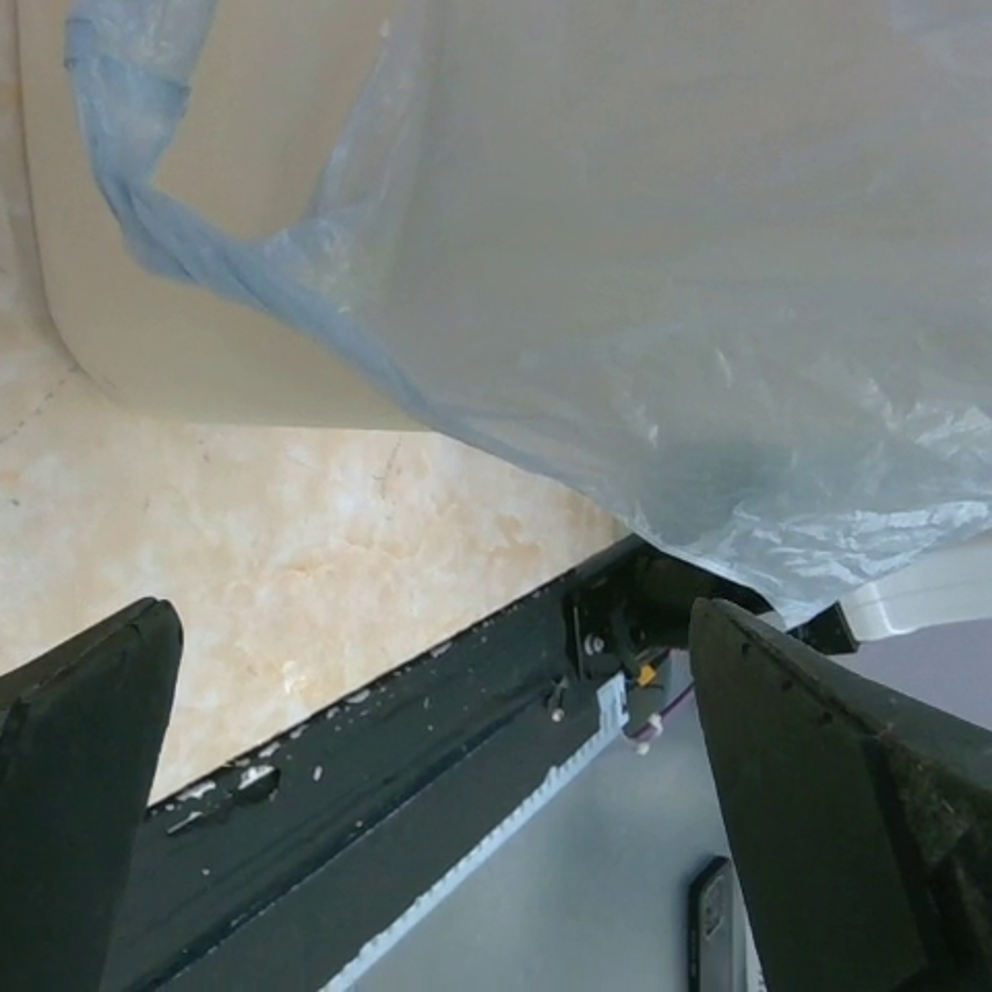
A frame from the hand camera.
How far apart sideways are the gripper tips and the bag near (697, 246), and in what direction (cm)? 4.2 centimetres to the right.
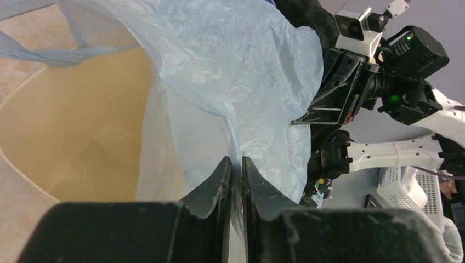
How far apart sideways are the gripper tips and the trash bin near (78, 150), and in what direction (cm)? 27.7 centimetres to the left.
